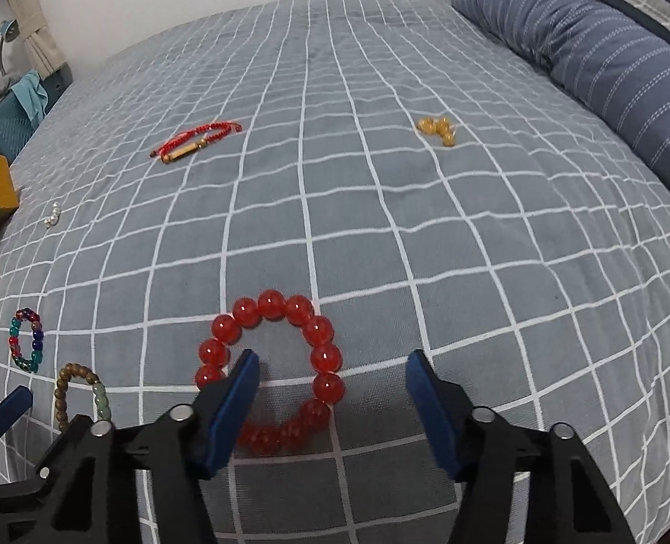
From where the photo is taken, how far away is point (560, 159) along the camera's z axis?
0.647 ft

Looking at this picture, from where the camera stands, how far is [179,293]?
14.9 cm

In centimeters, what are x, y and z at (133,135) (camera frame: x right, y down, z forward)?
(-26.8, -18.6, 29.3)

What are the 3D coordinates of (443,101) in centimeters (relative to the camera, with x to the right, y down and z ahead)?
(11.6, -18.5, 26.3)

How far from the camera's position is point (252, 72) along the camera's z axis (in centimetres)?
37.2

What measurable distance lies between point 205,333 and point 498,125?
0.30 m

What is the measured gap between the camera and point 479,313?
0.442ft

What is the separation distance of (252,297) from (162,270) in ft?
0.21

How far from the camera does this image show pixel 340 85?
302mm

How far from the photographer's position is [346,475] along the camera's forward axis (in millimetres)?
102

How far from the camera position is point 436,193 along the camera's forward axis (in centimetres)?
18.0

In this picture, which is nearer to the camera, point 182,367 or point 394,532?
point 394,532

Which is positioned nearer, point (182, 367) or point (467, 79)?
point (182, 367)

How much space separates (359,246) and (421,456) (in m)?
0.11

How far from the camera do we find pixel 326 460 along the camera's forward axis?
10.6 centimetres

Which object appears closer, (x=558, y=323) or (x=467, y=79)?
(x=558, y=323)

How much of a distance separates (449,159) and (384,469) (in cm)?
20.4

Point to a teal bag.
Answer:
(9,120)
